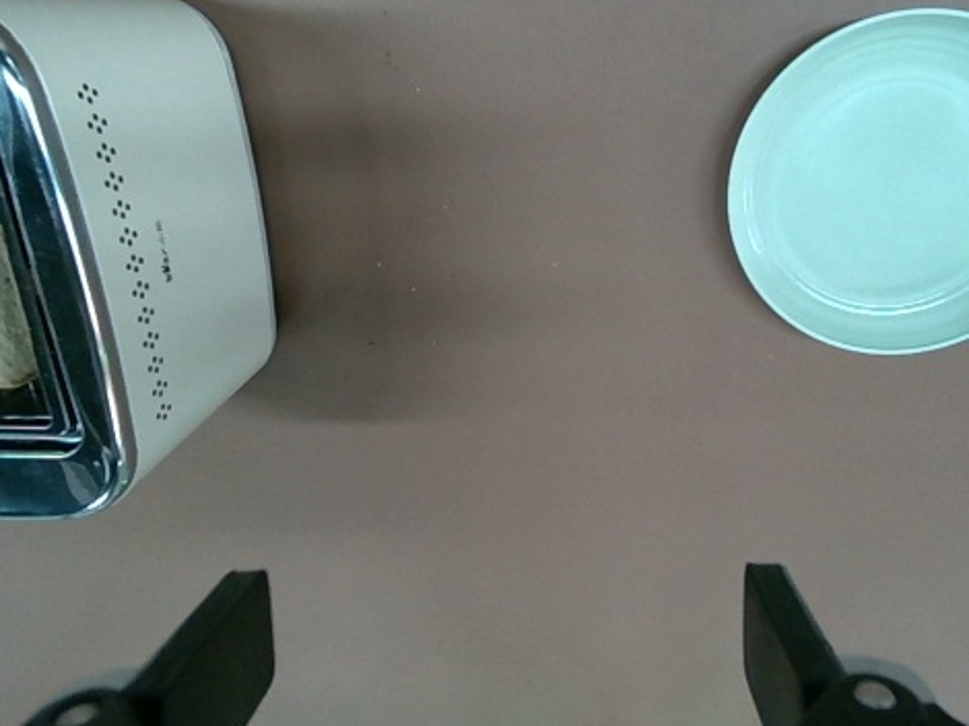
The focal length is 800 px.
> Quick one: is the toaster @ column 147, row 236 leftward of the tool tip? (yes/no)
yes
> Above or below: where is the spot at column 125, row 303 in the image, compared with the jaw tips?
above
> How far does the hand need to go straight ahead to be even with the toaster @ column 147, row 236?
23 cm
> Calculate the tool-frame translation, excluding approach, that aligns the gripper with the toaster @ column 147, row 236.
left 19 cm and up 7 cm
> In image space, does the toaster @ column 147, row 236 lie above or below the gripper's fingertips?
above
